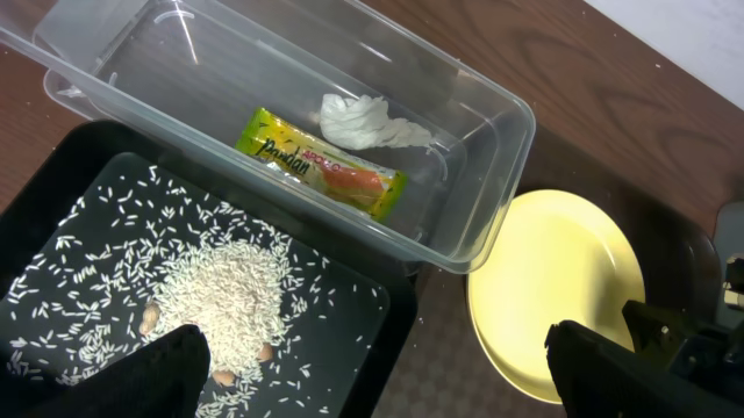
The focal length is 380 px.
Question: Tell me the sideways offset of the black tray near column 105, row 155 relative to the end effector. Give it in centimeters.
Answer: Maybe 20.3 cm left.

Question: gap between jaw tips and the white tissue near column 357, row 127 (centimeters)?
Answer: About 23.1 cm.

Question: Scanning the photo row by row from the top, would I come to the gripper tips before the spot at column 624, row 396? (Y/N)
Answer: Y.

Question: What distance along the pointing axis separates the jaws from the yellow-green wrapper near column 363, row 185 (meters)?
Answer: Estimated 0.216 m.

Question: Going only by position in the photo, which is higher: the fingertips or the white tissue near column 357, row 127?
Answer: In the photo, the white tissue near column 357, row 127 appears higher than the fingertips.

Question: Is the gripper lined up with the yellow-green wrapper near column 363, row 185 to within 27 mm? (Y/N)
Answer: N

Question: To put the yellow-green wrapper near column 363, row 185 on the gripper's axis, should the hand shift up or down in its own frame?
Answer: It's down.

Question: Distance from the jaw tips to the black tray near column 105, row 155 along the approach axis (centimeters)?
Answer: Looks like 19.9 cm.

